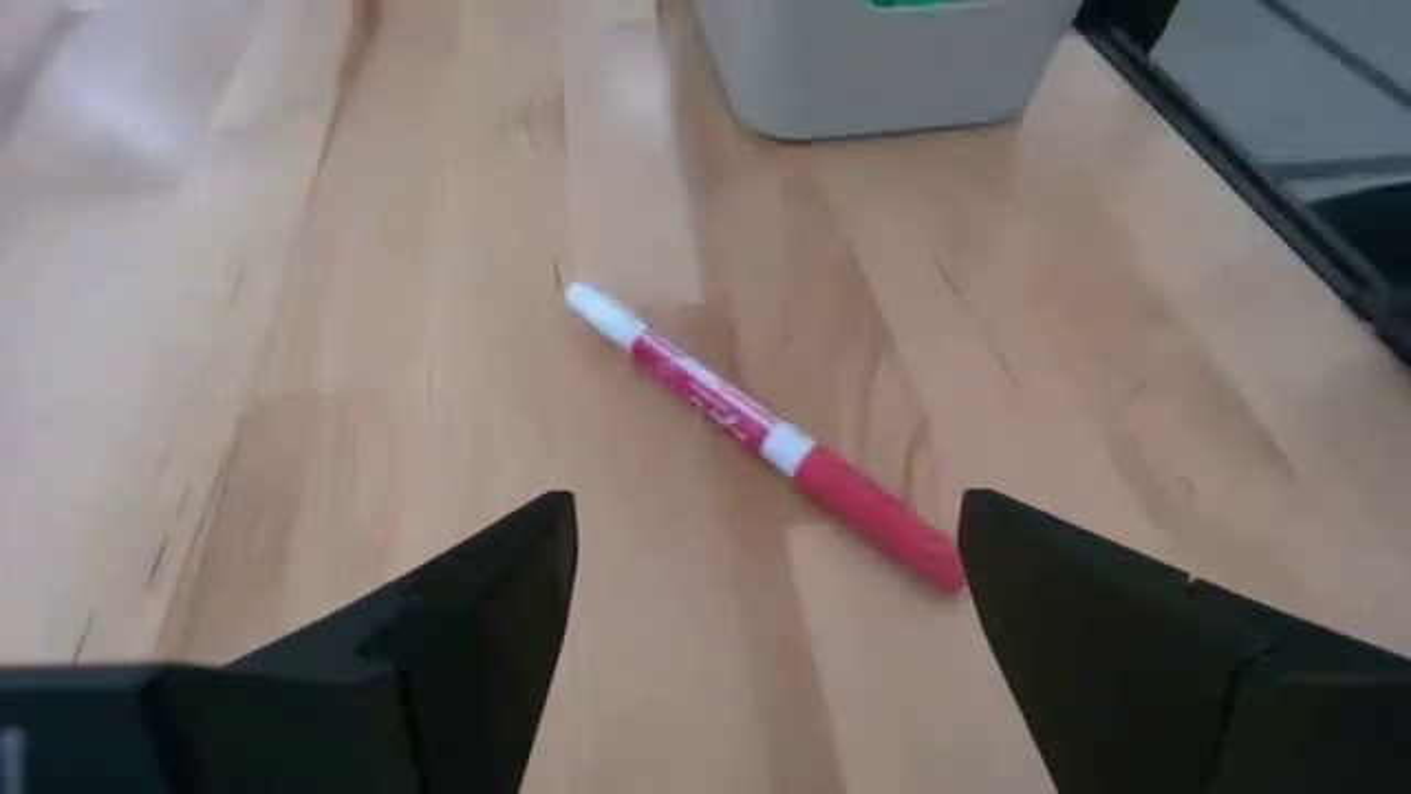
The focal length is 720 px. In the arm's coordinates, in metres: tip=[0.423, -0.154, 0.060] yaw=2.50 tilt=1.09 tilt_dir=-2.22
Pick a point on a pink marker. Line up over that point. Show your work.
Pink marker: at (759, 437)
Going straight down, the gripper lands at: (753, 681)
Offset right in the image ≈ 0.002 m
Offset up in the image ≈ 0.058 m
Image right, in the arm's axes = (cos(yaw), sin(yaw)) = (cos(2.50), sin(2.50)) = (-0.801, 0.598)
Image up, in the arm's axes = (-sin(yaw), cos(yaw)) = (-0.598, -0.801)
Move = offset right · image right + offset up · image up = 0.002 · (-0.801, 0.598) + 0.058 · (-0.598, -0.801) = (-0.036, -0.045) m
Target = tip + move = (0.423, -0.154) + (-0.036, -0.045) = (0.387, -0.199) m
Distance to move = √((-0.036)² + (-0.045)²) = 0.058 m
Lined up before moving (within 0.02 m)? 0.058 ≥ 0.02, so no
